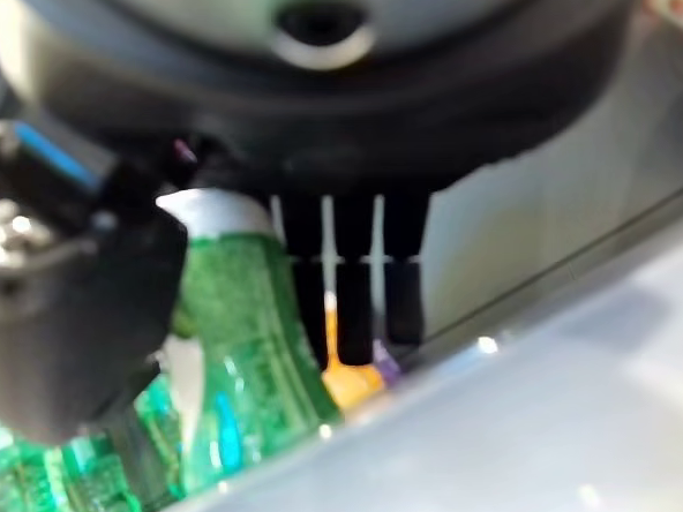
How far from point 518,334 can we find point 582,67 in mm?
56

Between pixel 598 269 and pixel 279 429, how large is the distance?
24.5 cm

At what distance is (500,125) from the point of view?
5.7 centimetres

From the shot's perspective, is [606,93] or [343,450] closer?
[343,450]

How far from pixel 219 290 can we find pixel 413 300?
0.199ft

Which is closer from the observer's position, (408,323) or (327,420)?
(327,420)

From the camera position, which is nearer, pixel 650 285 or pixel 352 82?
pixel 352 82

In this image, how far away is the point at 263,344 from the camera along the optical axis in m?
0.072

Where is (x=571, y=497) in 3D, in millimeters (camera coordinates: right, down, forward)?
(48, 51, 70)

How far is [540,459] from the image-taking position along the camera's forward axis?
7.3cm

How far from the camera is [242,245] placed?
7.5cm

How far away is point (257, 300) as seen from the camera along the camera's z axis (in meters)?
0.074

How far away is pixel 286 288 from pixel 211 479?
0.135 feet

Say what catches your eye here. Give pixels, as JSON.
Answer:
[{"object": "green tub", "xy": [235, 330]}]

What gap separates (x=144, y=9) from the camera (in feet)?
0.151

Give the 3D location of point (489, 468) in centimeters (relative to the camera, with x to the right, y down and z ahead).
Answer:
(3.2, 4.6, 7.3)

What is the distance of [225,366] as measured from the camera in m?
0.070

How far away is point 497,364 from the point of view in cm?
7.8
